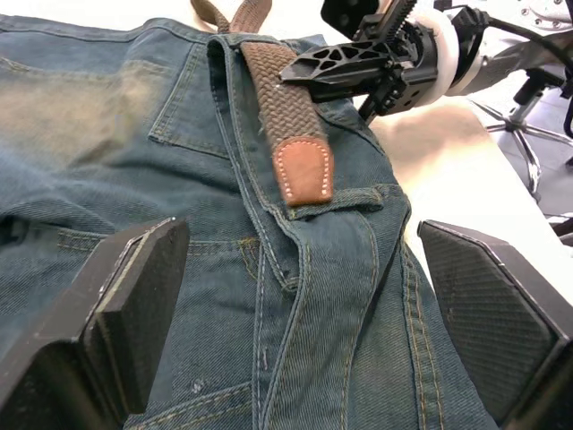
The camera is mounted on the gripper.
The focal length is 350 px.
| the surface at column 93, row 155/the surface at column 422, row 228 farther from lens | The surface at column 93, row 155 |
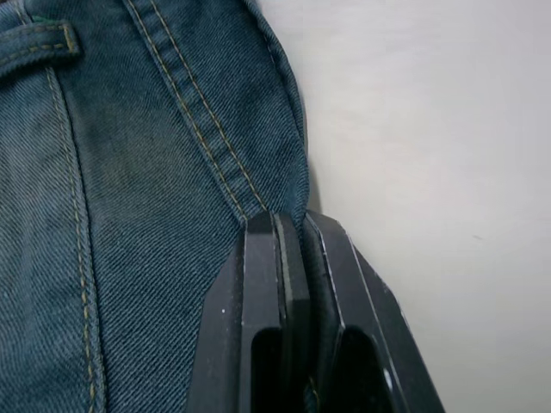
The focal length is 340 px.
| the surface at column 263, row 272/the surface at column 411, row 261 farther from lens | The surface at column 411, row 261 |
